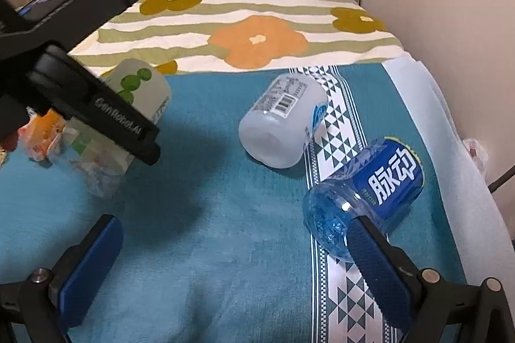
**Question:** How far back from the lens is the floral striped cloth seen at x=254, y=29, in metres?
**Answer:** 0.755 m

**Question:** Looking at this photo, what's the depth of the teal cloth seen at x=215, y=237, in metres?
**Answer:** 0.204 m

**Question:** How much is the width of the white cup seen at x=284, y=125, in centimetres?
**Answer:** 5.6 cm

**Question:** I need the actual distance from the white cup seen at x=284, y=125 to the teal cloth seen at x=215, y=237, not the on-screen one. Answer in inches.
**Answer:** 4.1 in

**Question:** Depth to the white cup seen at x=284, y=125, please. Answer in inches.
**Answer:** 8.0 in

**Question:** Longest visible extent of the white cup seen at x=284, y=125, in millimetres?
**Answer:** 92 mm

